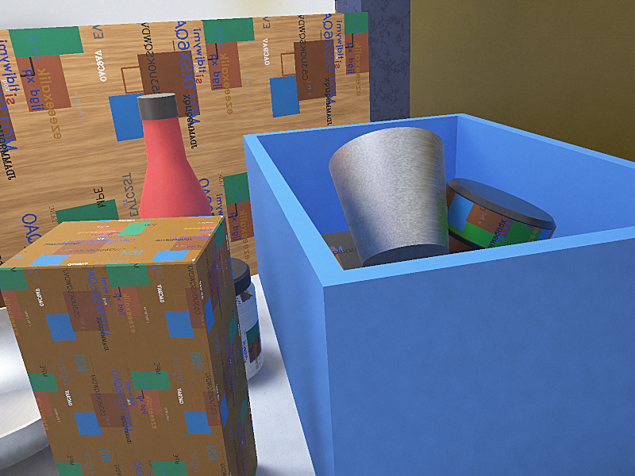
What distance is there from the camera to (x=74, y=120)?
79.2 centimetres

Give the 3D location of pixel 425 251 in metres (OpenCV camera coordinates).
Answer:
(0.073, 0.009, 0.354)

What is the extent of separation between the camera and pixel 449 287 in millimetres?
242

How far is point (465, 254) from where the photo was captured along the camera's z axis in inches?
9.85

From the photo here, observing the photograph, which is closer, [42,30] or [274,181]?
[274,181]

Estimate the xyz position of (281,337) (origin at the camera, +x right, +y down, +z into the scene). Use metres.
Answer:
(-0.031, 0.086, 0.454)

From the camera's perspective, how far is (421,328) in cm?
24.7

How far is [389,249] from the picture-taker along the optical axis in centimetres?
34.1

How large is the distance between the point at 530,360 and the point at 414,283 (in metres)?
0.084

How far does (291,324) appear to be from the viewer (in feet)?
1.194

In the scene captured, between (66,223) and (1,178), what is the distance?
0.571 metres

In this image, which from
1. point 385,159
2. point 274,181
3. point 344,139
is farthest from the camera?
point 344,139

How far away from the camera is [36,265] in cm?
24.1

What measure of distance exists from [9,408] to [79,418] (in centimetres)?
20.3

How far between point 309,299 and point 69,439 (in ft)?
0.485

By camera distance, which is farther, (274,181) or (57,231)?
(274,181)

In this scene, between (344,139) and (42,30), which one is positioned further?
(42,30)

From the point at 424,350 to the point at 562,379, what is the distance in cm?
8.6

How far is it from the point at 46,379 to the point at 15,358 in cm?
24.9

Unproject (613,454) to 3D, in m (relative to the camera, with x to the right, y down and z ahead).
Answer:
(0.176, 0.129, 0.311)

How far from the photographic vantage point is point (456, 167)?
2.057 feet

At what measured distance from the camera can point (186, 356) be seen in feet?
0.831

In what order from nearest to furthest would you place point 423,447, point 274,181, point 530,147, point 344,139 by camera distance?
point 423,447
point 274,181
point 530,147
point 344,139
